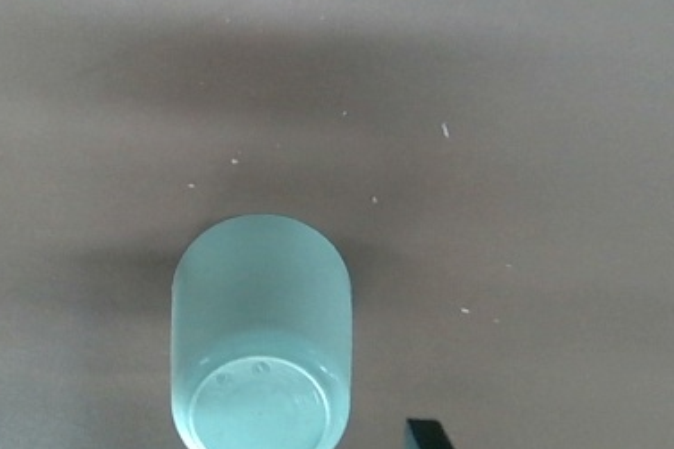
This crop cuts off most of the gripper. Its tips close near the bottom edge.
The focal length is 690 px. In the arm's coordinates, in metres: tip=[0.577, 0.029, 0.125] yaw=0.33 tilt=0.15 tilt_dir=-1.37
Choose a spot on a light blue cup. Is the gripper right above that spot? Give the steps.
Light blue cup: pixel (261, 287)
Going straight down, the gripper lands at: (220, 325)
Error right in the image ≈ 0.013 m
Error up in the image ≈ 0.004 m
Image right, in the arm's axes = (cos(yaw), sin(yaw)) = (cos(0.33), sin(0.33)) = (0.946, 0.324)
Image up, in the arm's axes = (-sin(yaw), cos(yaw)) = (-0.324, 0.946)
Move = error right * image right + error up * image up = 0.013 * (0.946, 0.324) + 0.004 * (-0.324, 0.946) = (0.011, 0.008) m
New position = tip + move = (0.577, 0.029) + (0.011, 0.008) = (0.588, 0.037) m
Distance to move = sqrt(0.011^2 + 0.008^2) = 0.014 m
Lined up (within 0.02 m)? 0.014 < 0.02, so yes
